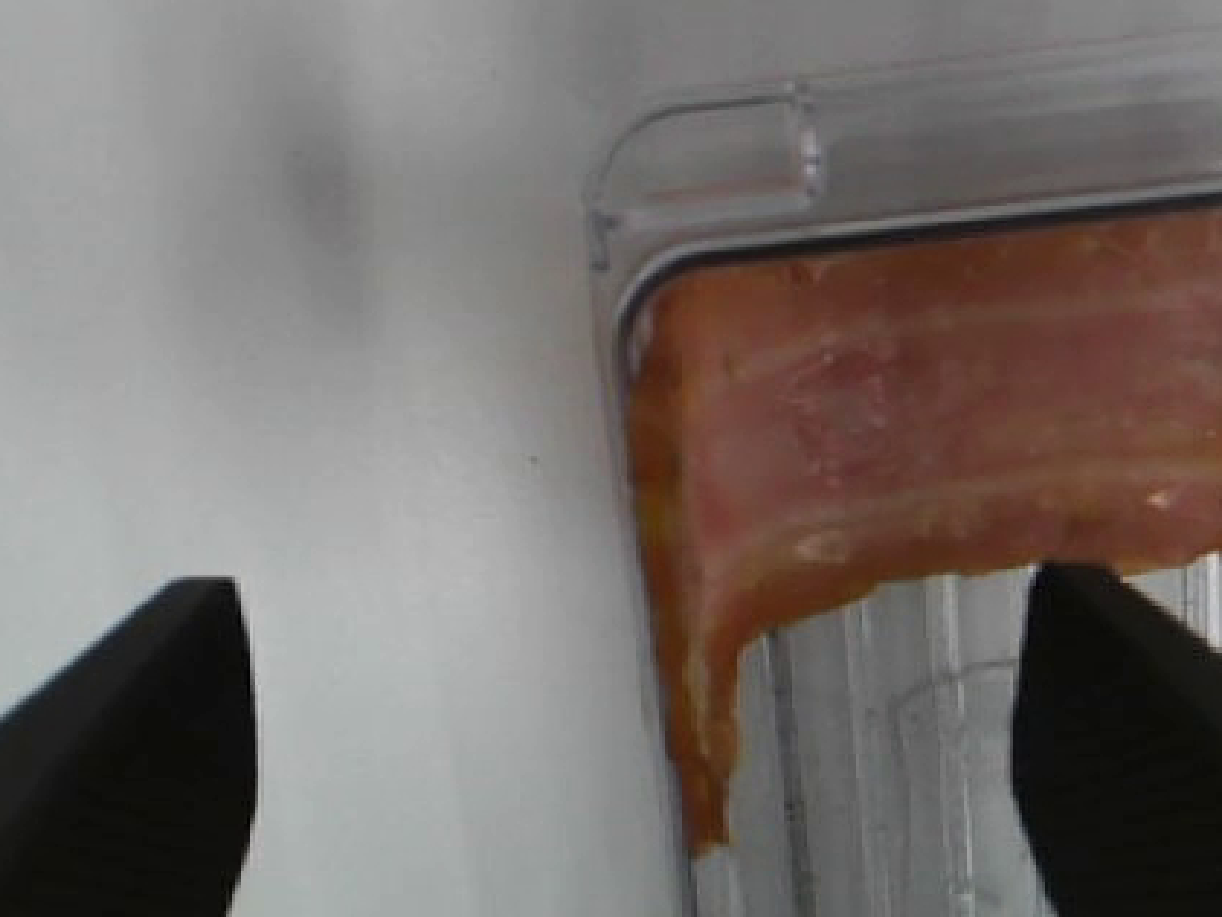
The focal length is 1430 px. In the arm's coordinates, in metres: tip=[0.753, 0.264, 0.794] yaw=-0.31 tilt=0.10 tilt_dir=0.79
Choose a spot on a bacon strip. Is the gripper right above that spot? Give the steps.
Bacon strip: pixel (857, 419)
Where the gripper would land: (599, 418)
Error right in the picture ≈ 0.032 m
Error up in the picture ≈ 0.002 m
Picture right, in the arm's axes = (cos(yaw), sin(yaw)) = (cos(-0.31), sin(-0.31)) = (0.952, -0.305)
Picture up, in the arm's axes = (-sin(yaw), cos(yaw)) = (0.305, 0.952)
Move = error right · picture right + error up · picture up = 0.032 · (0.952, -0.305) + 0.002 · (0.305, 0.952) = (0.031, -0.008) m
New position = tip + move = (0.753, 0.264) + (0.031, -0.008) = (0.784, 0.256) m
Distance to move = √(0.031² + (-0.008)²) = 0.032 m
Lined up (within 0.02 m)? 0.032 ≥ 0.02, so no
